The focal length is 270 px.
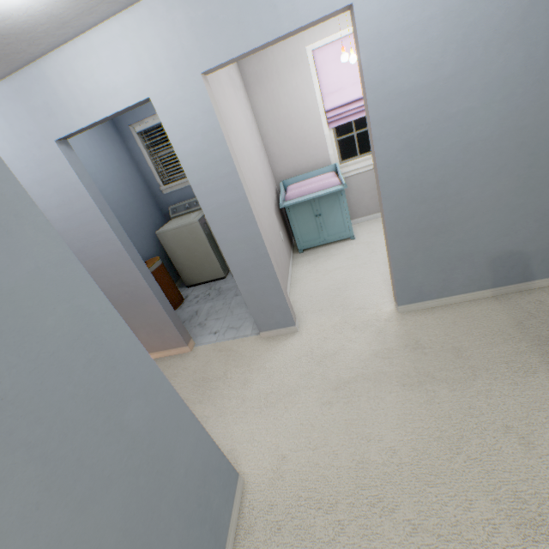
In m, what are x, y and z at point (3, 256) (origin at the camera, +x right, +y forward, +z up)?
(-0.72, 0.73, 0.05)

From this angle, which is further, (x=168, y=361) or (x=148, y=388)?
(x=168, y=361)

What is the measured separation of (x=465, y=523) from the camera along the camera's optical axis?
120cm

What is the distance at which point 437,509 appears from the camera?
4.14 ft

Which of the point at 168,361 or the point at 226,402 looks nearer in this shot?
the point at 226,402

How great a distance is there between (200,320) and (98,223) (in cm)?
158

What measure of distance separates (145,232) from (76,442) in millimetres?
3605

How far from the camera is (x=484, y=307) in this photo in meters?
2.14

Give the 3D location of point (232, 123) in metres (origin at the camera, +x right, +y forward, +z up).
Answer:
(-0.39, 2.57, 1.41)

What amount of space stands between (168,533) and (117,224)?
210cm

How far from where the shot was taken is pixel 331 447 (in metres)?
1.64

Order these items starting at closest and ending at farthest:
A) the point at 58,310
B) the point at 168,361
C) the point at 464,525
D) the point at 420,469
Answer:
1. the point at 58,310
2. the point at 464,525
3. the point at 420,469
4. the point at 168,361

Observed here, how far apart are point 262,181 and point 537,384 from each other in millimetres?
2920

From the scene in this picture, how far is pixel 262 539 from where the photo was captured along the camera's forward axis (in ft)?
4.51

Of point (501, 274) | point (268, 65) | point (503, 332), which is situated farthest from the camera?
point (268, 65)

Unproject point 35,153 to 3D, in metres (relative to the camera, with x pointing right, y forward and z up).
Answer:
(-1.73, 1.99, 0.88)

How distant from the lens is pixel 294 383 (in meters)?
2.11

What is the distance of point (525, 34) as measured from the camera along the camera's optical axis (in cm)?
142

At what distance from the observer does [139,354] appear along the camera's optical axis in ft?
3.60

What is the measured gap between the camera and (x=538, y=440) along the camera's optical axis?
4.44 ft

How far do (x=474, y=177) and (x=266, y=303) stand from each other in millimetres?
1774

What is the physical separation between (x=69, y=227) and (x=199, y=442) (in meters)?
2.03

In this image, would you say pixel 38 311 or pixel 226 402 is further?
pixel 226 402
